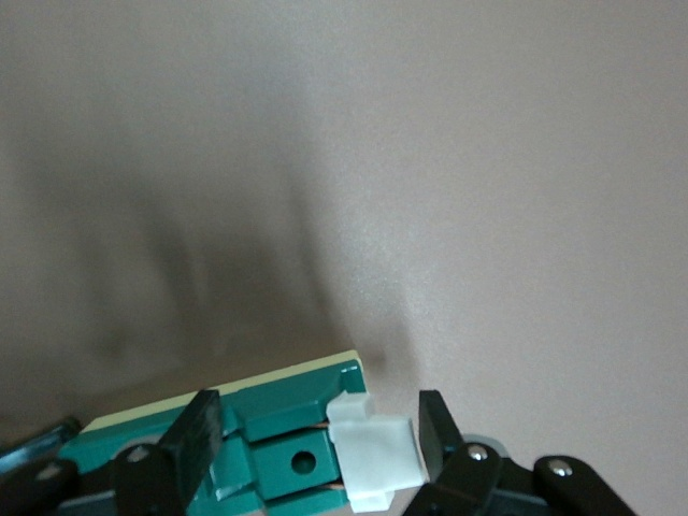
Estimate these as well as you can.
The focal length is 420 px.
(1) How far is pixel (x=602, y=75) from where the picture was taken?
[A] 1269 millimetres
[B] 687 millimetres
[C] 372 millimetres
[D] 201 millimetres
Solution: [D]
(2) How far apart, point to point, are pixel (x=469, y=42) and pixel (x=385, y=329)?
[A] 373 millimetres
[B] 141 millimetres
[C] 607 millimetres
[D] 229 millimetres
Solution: [B]
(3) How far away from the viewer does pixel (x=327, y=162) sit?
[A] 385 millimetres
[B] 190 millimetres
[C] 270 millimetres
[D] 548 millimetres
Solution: [B]
